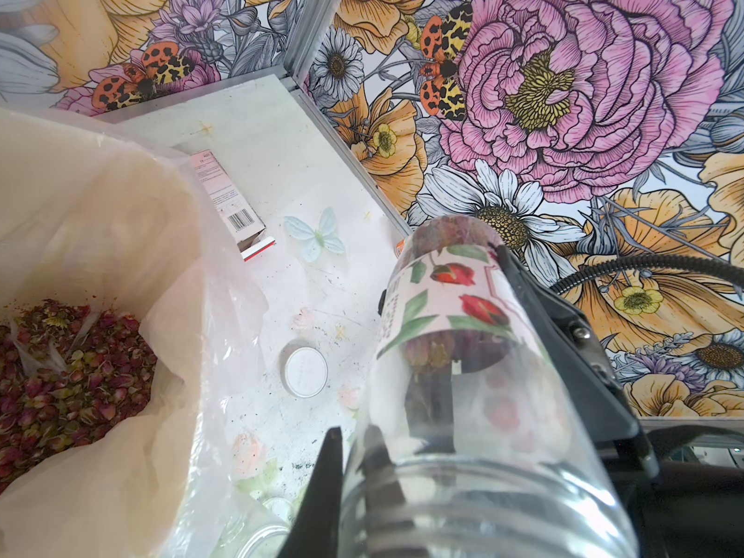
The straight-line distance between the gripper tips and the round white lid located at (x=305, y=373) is 0.371 m.
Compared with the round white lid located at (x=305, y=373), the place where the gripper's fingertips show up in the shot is lower.
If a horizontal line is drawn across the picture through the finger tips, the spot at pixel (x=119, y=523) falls below it.
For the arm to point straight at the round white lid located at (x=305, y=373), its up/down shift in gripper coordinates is 0.237 m down.
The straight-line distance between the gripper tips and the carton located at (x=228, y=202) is 0.404 m.
